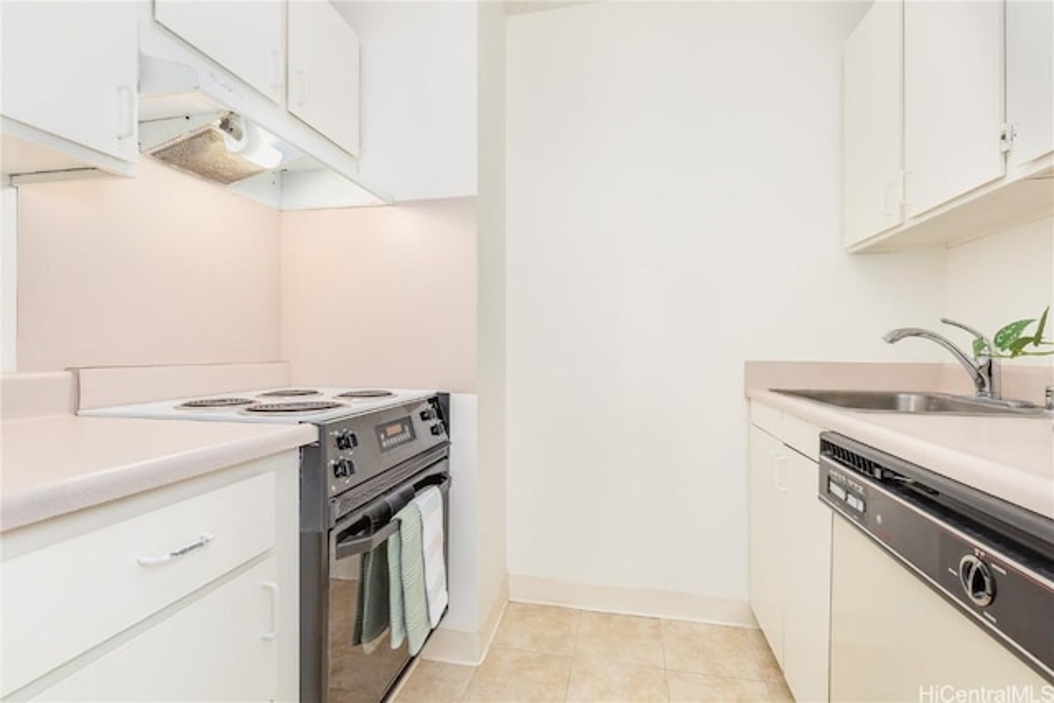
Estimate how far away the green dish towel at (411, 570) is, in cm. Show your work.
Edge pixels: (406, 505), (419, 651)
True size ≈ 38.5 cm
Size in pixels = √((419 − 406)² + (651 − 505)²) = 147 px
Focal length ≈ 510 px
Depth = focal length × true size / size in pixels = 510 × 38.5 / 147 = 133.6 cm
